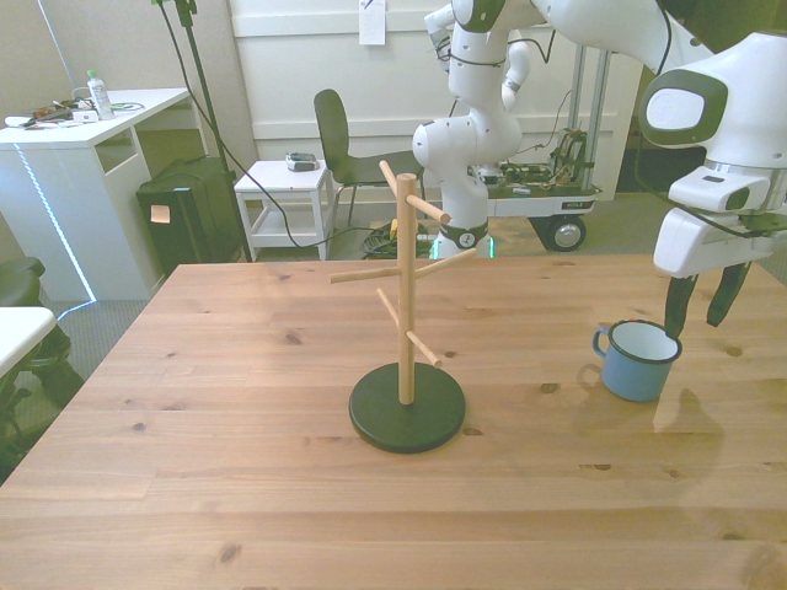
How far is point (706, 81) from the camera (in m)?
0.536
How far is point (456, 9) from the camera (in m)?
0.802
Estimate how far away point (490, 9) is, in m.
0.767
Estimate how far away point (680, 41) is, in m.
0.658
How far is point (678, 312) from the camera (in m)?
0.606
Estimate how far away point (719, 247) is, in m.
0.567
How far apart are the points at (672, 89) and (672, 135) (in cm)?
5.2
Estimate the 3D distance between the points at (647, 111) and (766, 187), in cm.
16.0
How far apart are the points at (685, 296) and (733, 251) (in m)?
0.077
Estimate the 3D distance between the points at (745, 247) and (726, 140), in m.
0.139
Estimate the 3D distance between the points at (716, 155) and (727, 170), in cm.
2.3
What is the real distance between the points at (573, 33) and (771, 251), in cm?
39.6
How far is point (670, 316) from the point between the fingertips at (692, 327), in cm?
5.7
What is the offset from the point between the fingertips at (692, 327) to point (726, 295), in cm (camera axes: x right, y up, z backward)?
4.0, 4.3, 0.6
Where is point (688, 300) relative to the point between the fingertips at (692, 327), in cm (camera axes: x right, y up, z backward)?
-3.8, 3.7, 5.1
